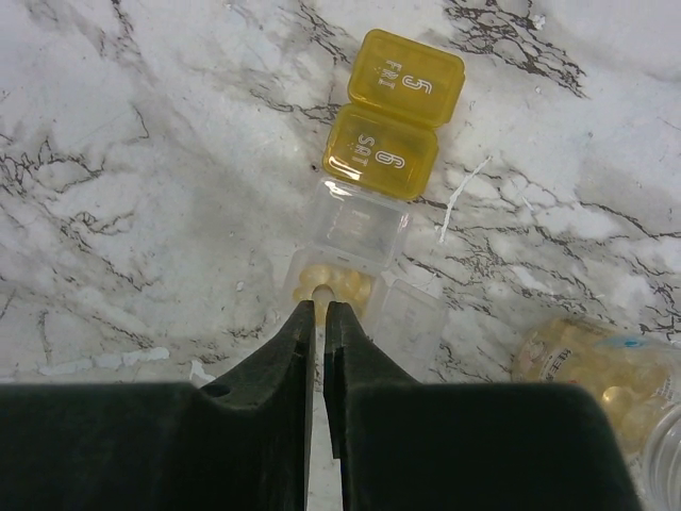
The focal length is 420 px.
In this photo, of the spot at pixel (248, 379) and the spot at pixel (635, 230), the more distant one is the spot at pixel (635, 230).
The spot at pixel (33, 27) lies at a distance from the spot at pixel (635, 230) of about 28 centimeters.
The image puts the spot at pixel (610, 81) at a depth of 18 centimeters.
The estimated depth of the spot at pixel (637, 17) from the camera is 18 centimeters.
The spot at pixel (130, 172) lies at a distance from the spot at pixel (333, 234) of about 10 centimeters.
In camera coordinates, the spot at pixel (33, 27) has a depth of 19 centimeters.
